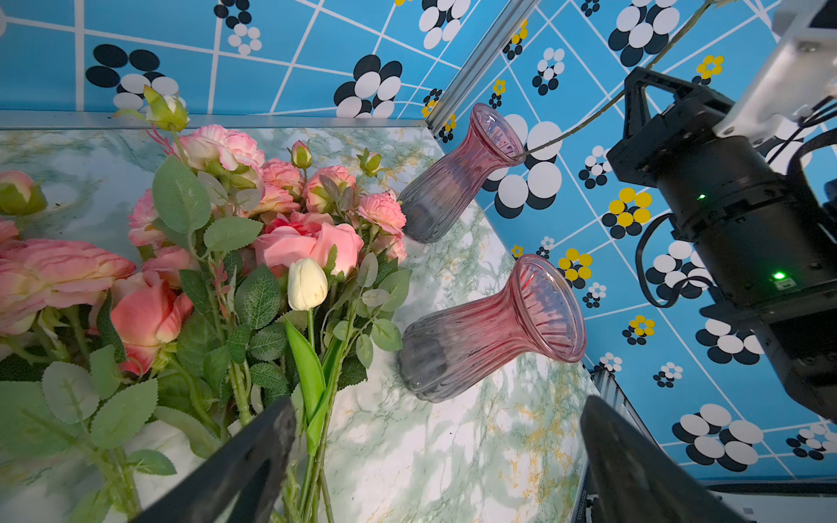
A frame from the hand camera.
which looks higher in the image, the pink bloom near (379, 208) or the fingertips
the pink bloom near (379, 208)
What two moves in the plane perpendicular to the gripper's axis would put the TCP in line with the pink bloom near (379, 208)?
left: 6.6 cm and down: 3.7 cm
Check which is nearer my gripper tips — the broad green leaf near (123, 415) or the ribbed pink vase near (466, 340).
the ribbed pink vase
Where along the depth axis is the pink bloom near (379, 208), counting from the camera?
approximately 36.4 cm
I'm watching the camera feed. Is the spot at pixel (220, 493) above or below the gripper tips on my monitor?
below
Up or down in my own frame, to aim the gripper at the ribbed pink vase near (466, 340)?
down
